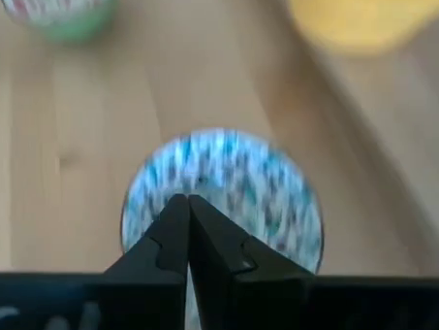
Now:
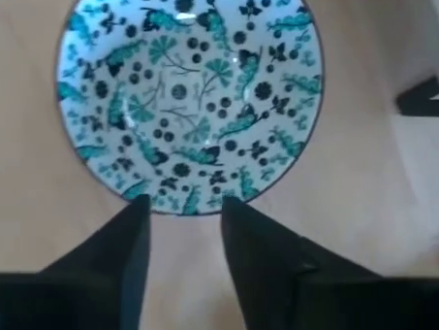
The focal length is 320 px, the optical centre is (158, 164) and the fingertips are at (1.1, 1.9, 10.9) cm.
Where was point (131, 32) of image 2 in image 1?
[186, 183]
